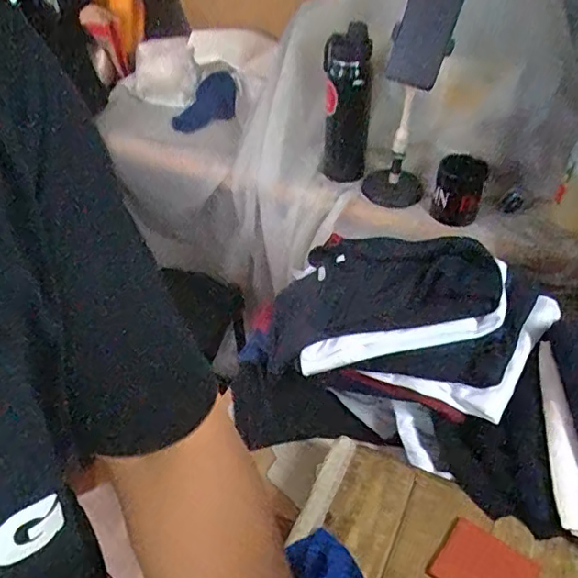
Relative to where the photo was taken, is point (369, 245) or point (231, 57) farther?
point (231, 57)

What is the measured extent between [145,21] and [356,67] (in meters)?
0.85

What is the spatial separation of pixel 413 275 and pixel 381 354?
12.1 cm

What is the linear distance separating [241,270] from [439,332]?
2.257ft

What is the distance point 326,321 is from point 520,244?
18.20 inches

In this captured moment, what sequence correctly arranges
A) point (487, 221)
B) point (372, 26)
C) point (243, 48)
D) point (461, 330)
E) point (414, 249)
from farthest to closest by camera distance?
point (243, 48), point (487, 221), point (372, 26), point (414, 249), point (461, 330)

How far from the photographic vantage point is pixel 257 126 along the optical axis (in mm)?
1143

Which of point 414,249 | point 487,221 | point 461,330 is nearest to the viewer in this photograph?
point 461,330

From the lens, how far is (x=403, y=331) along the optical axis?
68.1 centimetres

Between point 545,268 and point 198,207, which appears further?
point 198,207

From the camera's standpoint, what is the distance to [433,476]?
2.211 ft

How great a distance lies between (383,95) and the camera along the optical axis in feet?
3.19

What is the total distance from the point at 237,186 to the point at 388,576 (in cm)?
81.2

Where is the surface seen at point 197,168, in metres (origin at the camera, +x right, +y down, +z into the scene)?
(-0.200, -0.264, 1.235)

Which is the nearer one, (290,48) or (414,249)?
(414,249)

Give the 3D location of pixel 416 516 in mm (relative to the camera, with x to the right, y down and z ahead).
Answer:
(143, 255, 631)

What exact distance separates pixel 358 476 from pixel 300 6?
2.825 feet

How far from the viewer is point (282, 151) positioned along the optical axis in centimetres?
109.9

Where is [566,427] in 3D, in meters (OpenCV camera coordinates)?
(0.291, 0.146, 0.592)

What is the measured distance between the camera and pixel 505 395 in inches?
25.20

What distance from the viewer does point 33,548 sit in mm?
281

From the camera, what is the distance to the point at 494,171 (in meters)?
0.96

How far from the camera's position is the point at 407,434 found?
736 mm
